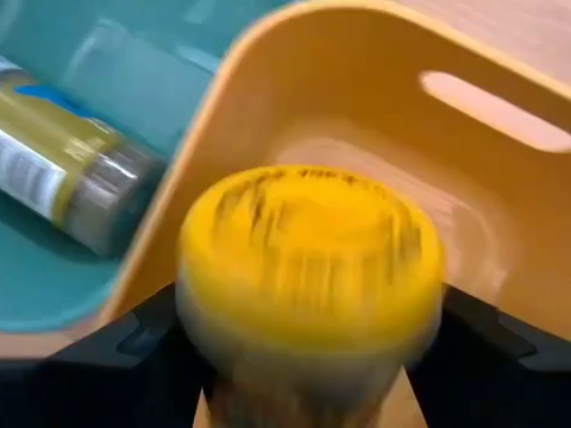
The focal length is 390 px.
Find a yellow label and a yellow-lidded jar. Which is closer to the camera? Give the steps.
Yellow label: pixel (31, 150), depth ≈ 13.7 cm
Yellow-lidded jar: pixel (308, 276), depth ≈ 6.9 cm
Comparison: 6.9 < 13.7
Closer: yellow-lidded jar
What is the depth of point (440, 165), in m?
0.157
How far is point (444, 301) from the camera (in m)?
0.078
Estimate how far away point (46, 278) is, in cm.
13.1
